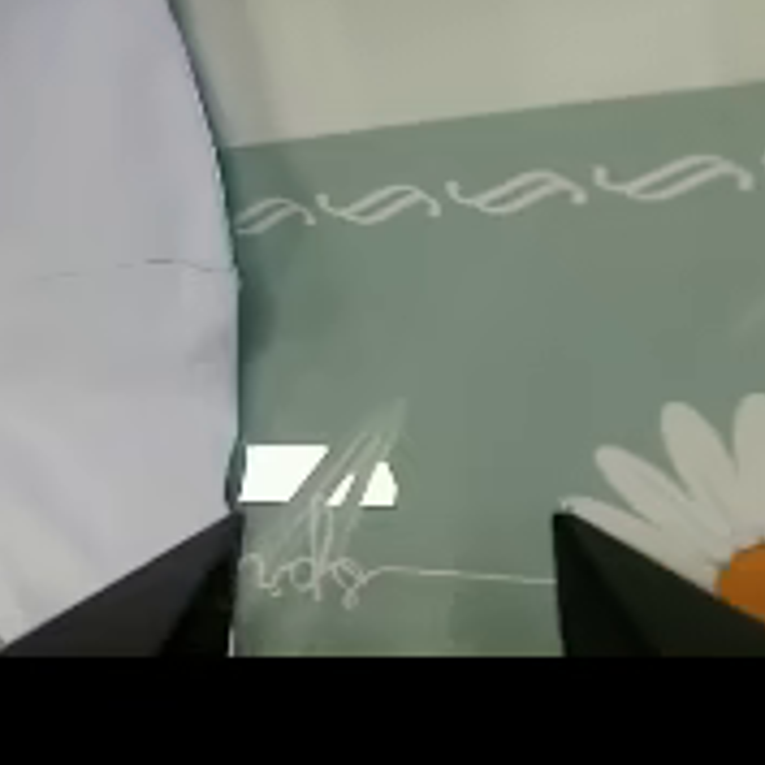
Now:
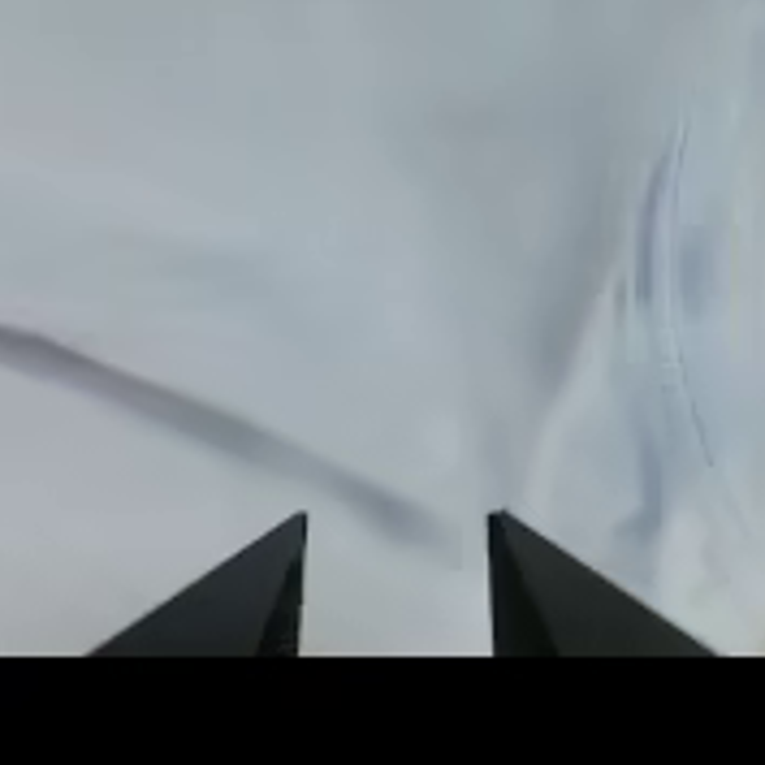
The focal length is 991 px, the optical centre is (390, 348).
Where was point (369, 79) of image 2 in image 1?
out of view
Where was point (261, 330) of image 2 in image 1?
out of view
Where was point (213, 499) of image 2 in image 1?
out of view
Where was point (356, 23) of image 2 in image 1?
out of view
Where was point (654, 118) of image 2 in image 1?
out of view
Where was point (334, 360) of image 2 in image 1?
out of view
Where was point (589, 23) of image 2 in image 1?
out of view
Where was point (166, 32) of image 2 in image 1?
out of view
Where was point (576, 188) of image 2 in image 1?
out of view
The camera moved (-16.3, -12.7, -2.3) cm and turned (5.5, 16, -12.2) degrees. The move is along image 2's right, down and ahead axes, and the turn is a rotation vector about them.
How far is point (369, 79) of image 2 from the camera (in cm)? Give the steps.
Match in image 1: out of view, so can't triangulate
Depth ≈ 22.7 cm
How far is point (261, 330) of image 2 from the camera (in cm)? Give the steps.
Match in image 1: out of view, so can't triangulate
Depth ≈ 25.6 cm
